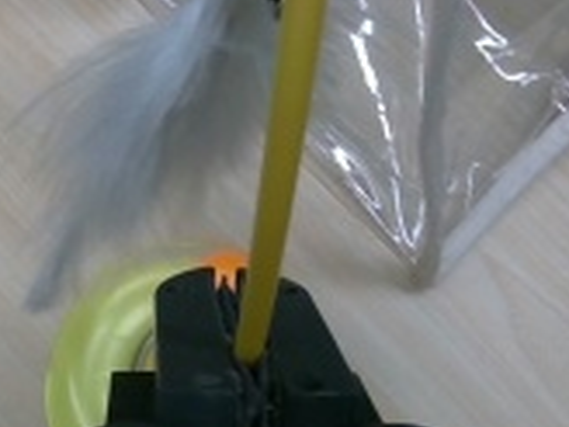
Query: Give me the depth of point (175, 303). Tell me briefly.
Result: Around 11 centimetres.
Query: Depth reading at point (435, 352)? Tell me briefly.
Result: Depth: 31 centimetres.
Query: Point (137, 43) is how far from the camera? Answer in a sentence.
Result: That's 32 centimetres.
Query: What's the camera depth reading for point (355, 133)? Tell me briefly.
Result: Roughly 32 centimetres from the viewpoint.
Query: Work out how far point (12, 19) is from the camera's viewpoint. Answer in a sentence.
Result: I'd say 31 centimetres.
Query: Give me the range from the camera to point (348, 227). Tell me briefly.
Result: Close to 31 centimetres.
Query: Estimate, in the real 3D scene, the distance from point (348, 227) to point (549, 418). Tell me briefly.
Result: Close to 11 centimetres.
Query: Is point (549, 418) less than 20 centimetres from the camera?
Result: No.
